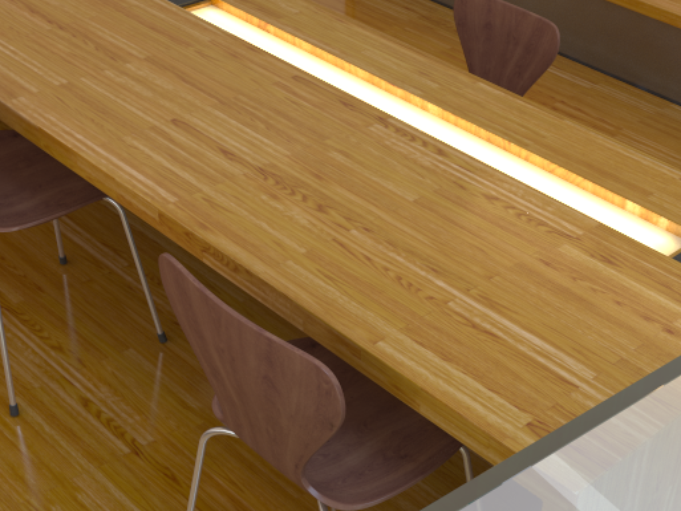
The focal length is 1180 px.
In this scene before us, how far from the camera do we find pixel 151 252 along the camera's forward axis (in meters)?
2.92

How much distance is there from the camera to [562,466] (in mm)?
1257

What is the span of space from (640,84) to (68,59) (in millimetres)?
2661

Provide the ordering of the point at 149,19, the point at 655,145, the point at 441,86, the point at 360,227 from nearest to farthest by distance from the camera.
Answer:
the point at 360,227, the point at 441,86, the point at 149,19, the point at 655,145

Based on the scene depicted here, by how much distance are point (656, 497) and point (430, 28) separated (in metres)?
3.65

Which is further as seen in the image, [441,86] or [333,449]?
[441,86]

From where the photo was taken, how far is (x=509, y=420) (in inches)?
59.8

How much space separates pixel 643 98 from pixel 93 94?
8.71 ft

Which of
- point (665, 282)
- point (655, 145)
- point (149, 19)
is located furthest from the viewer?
point (655, 145)

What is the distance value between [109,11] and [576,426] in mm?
1708

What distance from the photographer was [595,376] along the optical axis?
5.23 feet

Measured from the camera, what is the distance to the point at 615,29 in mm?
4451

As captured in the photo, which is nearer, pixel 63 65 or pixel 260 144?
pixel 260 144

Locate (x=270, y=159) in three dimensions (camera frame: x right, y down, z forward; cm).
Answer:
(-12, -17, 208)

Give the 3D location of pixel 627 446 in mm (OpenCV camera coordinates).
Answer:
(332, 221, 1337)

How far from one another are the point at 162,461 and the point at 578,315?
3.20 feet

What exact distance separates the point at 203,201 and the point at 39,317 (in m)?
0.89

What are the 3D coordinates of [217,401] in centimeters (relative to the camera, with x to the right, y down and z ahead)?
(-19, 23, 186)

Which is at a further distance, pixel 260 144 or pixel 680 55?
pixel 680 55

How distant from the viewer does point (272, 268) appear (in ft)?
5.92

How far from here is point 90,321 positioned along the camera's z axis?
2.69 metres

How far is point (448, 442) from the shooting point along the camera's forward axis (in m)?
1.79

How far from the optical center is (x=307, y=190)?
2.00 meters
